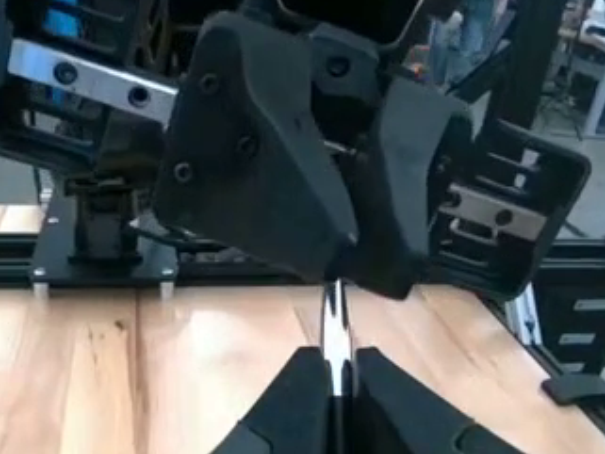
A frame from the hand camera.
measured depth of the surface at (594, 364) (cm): 71.2
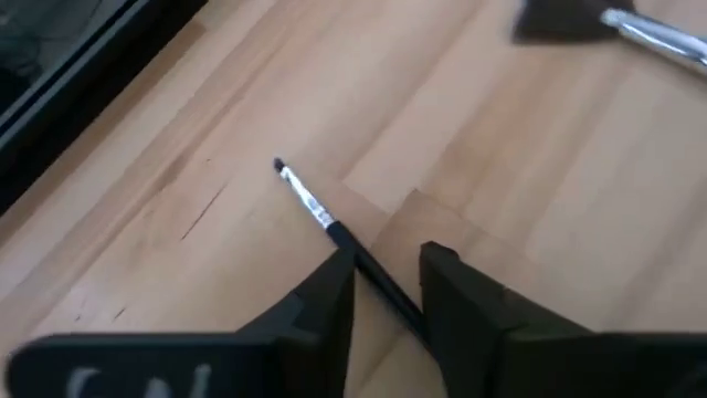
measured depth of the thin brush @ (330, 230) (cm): 8.9
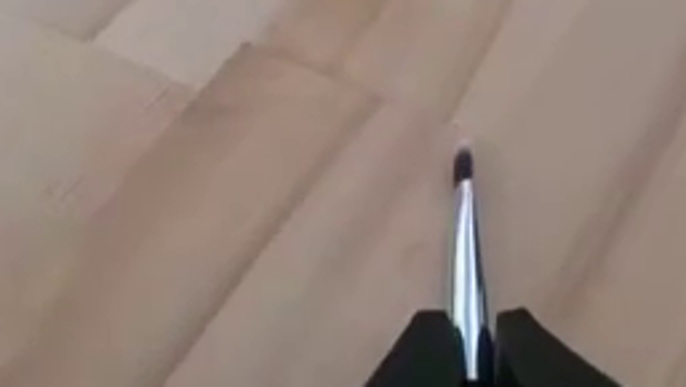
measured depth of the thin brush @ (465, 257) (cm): 9.5
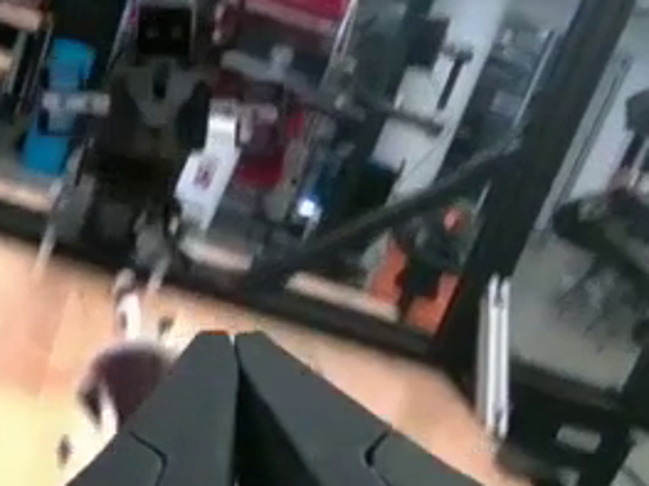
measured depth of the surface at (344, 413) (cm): 8.1
